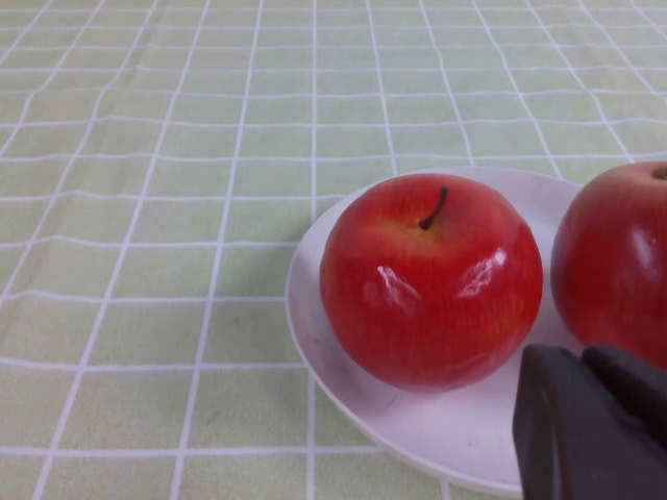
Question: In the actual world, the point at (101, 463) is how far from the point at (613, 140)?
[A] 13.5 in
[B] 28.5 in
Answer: [A]

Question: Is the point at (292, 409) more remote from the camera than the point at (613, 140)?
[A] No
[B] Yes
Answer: [A]

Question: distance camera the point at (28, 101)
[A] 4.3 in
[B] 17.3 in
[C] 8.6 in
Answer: [B]

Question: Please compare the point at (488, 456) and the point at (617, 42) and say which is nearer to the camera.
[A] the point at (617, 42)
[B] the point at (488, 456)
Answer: [B]

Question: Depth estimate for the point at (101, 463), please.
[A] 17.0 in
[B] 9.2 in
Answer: [B]

